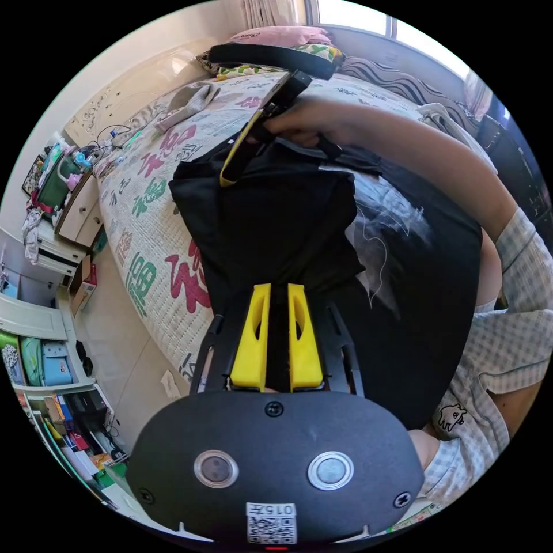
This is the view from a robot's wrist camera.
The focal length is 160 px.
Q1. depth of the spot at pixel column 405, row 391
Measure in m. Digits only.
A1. 0.150

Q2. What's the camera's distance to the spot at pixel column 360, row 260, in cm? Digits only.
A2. 20.3

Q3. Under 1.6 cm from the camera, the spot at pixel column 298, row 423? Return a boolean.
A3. false

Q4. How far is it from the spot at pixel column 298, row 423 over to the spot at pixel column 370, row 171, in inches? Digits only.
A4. 14.0

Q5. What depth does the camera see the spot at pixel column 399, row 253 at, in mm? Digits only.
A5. 199

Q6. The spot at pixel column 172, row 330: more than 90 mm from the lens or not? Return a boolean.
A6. true

